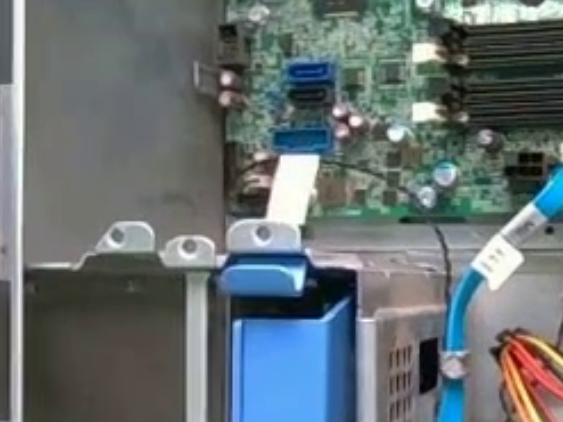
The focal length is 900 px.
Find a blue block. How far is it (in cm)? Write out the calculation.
Pixel: (290, 363)
Opposite edges: (233, 370), (354, 370)
Apparent size = 354 - 233 = 121 px
True size: about 2.7 cm
Depth = focal length * true size / apparent size = 900 * 2.7 / 121 = 20.1 cm
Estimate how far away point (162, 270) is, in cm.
23.3
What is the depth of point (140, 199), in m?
0.305
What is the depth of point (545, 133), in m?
0.324
